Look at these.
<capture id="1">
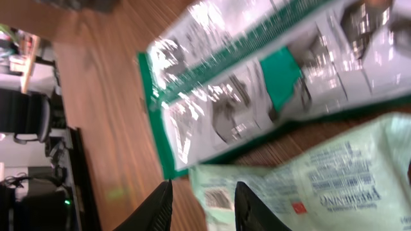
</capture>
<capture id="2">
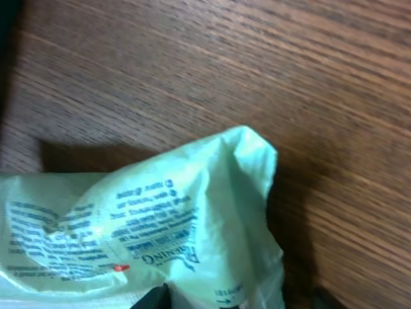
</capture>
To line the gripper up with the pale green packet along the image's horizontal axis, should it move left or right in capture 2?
left

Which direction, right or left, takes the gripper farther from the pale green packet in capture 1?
left

